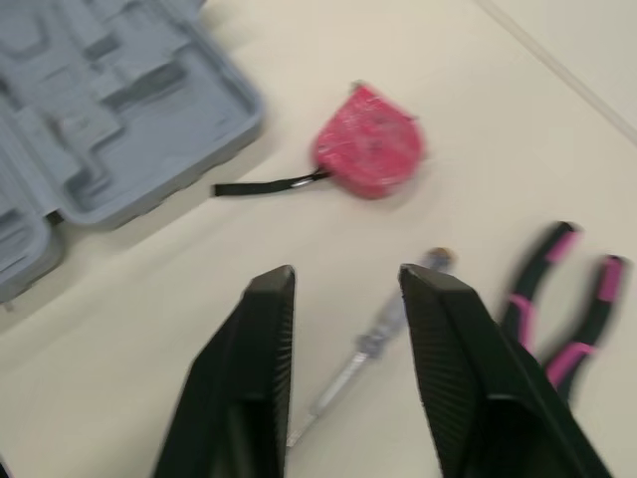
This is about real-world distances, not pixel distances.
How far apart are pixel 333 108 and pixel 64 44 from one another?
0.166 m

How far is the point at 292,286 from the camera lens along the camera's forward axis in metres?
0.090

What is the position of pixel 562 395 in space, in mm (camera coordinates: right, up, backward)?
(116, -73, -184)

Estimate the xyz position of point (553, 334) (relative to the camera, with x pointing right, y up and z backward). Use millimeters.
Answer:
(123, -48, -203)

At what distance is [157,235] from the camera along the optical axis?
8.07 inches

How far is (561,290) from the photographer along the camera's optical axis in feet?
0.692

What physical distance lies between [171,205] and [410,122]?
13.9 cm

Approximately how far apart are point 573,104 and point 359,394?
0.231 m

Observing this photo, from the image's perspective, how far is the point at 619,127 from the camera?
250 mm

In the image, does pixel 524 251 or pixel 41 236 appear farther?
pixel 524 251

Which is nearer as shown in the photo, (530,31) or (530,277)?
(530,277)

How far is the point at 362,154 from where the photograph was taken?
212 mm

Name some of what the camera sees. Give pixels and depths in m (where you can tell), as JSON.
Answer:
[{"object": "pliers", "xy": [596, 320], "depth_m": 0.197}, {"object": "slim clear-handled screwdriver", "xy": [372, 334]}, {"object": "tape measure", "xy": [368, 139], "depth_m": 0.213}]

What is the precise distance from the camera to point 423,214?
223 millimetres

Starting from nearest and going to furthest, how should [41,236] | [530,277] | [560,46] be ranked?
[41,236]
[530,277]
[560,46]

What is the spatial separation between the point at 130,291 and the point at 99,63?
0.137 meters

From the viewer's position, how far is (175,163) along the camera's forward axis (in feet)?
0.699

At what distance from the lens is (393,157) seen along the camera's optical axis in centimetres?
21.2
